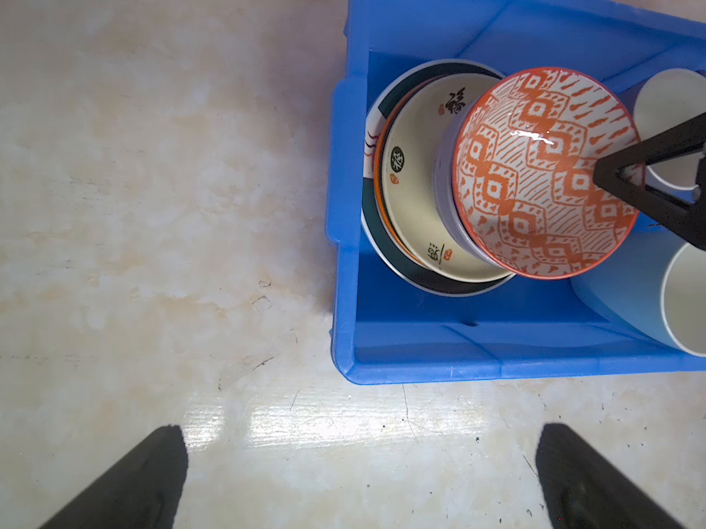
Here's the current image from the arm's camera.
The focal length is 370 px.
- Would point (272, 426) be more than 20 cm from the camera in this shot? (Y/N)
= Y
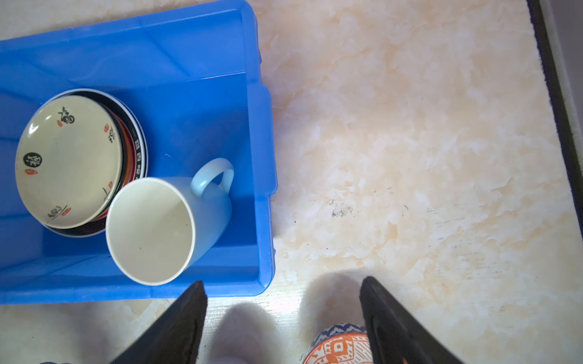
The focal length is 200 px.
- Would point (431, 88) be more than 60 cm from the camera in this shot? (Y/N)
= N
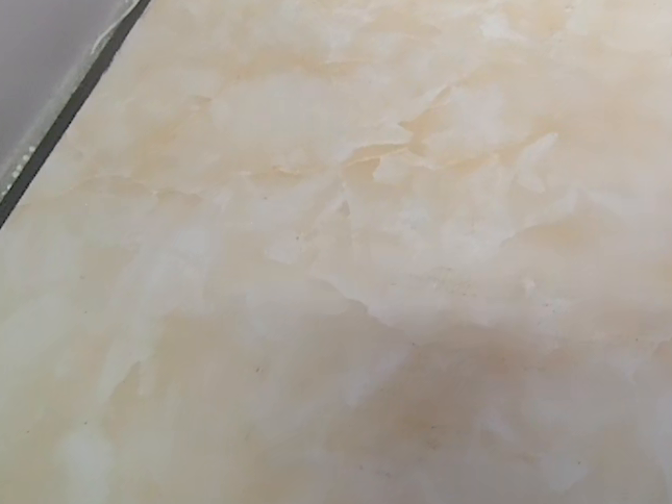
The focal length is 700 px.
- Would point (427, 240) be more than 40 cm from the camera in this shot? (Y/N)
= N
